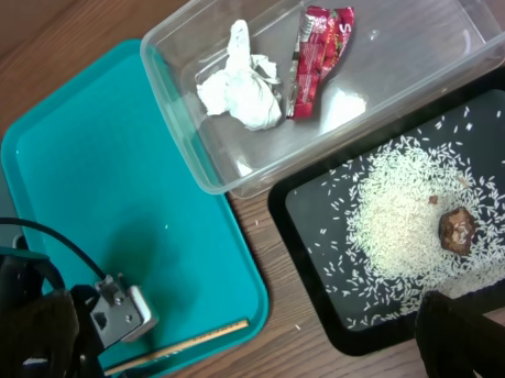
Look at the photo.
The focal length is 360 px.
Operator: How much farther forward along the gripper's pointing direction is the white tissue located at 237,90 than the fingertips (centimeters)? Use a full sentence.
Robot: The along-axis distance from the fingertips to the white tissue located at 237,90 works out to 32.4 centimeters.
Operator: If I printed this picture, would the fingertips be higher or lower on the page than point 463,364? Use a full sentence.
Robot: The fingertips are higher in the picture.
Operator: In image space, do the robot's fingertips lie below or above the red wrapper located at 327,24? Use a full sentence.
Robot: In the 2D image, the robot's fingertips are below the red wrapper located at 327,24.
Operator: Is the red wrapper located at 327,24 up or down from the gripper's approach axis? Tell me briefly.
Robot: You'd move up.
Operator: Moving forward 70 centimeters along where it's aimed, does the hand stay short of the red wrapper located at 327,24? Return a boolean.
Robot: false
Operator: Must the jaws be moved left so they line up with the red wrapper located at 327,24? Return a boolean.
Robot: false
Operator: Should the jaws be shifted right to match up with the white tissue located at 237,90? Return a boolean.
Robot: false
